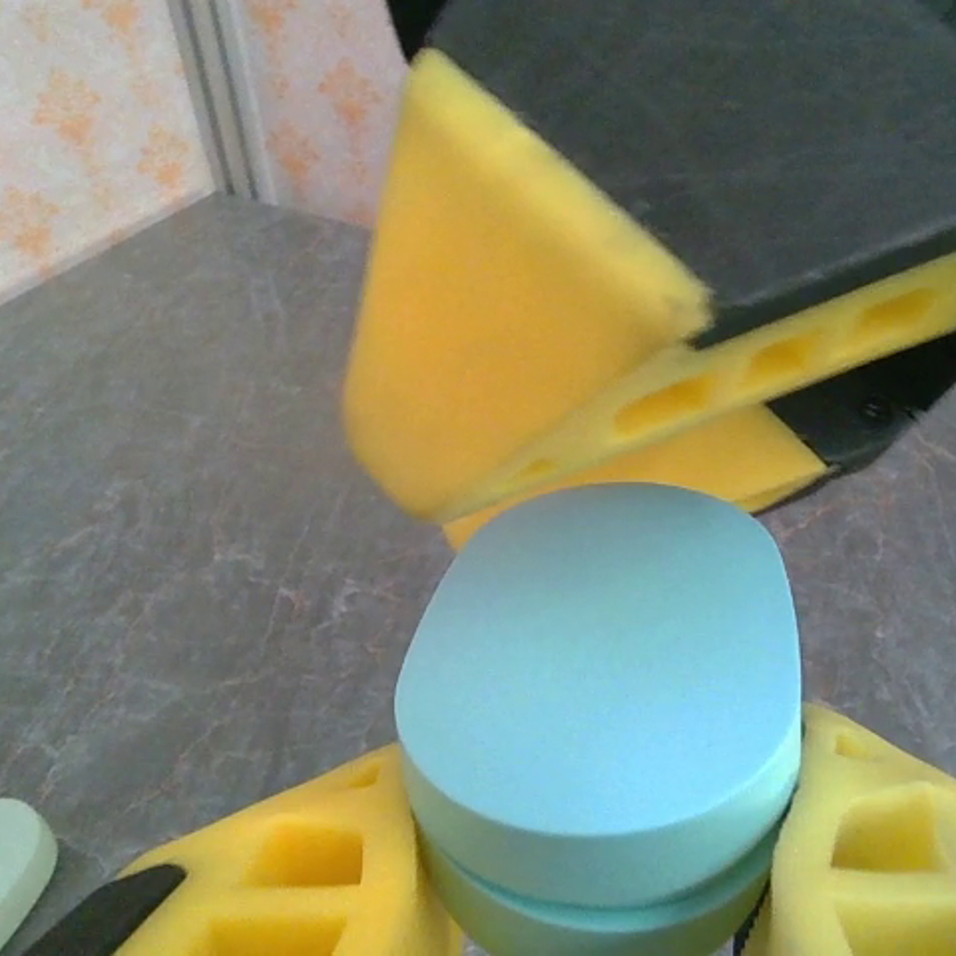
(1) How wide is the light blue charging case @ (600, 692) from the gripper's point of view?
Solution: 3.8 centimeters
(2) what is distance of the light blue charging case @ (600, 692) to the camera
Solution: 7.3 centimeters
